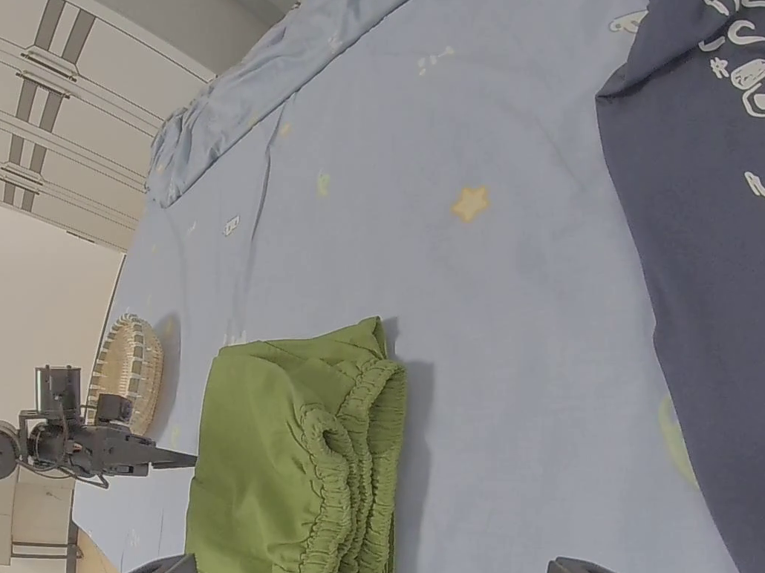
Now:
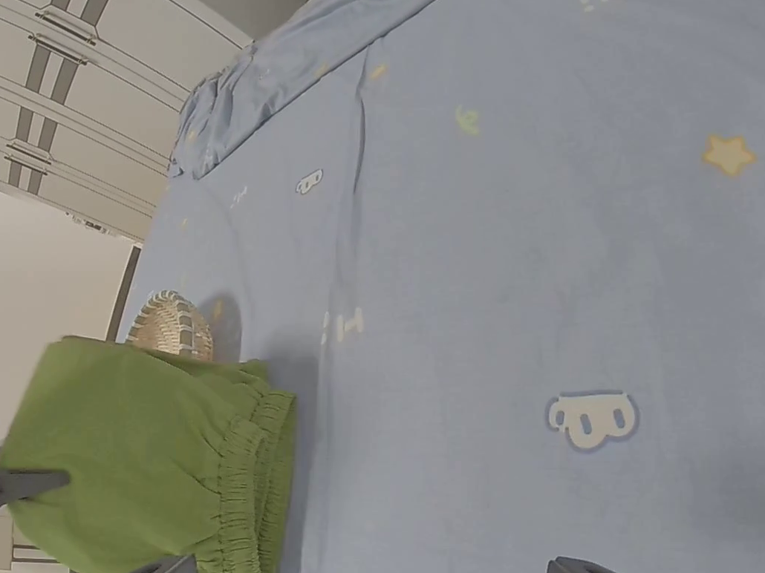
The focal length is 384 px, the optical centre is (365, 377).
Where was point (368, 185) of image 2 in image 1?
[261, 234]
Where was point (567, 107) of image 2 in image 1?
[378, 172]
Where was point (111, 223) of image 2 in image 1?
[99, 236]
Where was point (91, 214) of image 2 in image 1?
[81, 229]
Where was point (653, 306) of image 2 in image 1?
[388, 330]
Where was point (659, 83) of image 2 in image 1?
[441, 144]
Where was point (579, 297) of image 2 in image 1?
[350, 324]
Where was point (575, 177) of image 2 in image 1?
[367, 233]
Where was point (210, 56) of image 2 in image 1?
[181, 89]
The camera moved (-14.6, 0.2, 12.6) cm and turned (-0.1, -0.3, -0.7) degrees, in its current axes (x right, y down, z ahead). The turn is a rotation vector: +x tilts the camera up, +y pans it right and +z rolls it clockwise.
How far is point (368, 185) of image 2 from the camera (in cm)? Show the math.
Same point in image 1: (261, 234)
Lens distortion: too large to triangulate
Estimated depth ≈ 39.1 cm
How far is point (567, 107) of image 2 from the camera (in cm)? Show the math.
Same point in image 1: (378, 172)
Lens distortion: too large to triangulate
Estimated depth ≈ 25.1 cm
